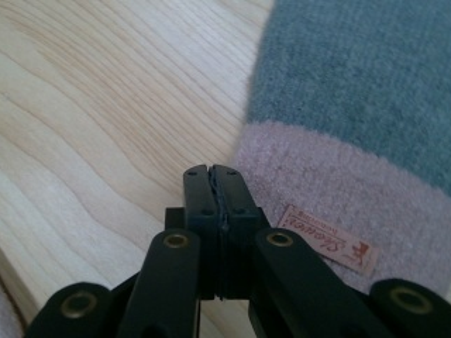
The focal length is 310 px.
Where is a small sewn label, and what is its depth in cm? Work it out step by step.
Pixel: (334, 242)
Edges: (282, 217), (374, 263)
Size in pixels = sqrt((374 - 282)^2 + (263 - 217)^2) = 103 px
Actual size: about 3.0 cm
Distance from the camera = focal length * actual size / size in pixels = 310 * 3.0 / 103 = 9.0 cm
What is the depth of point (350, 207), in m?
0.096
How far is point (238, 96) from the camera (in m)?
0.129
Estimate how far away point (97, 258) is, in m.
0.125
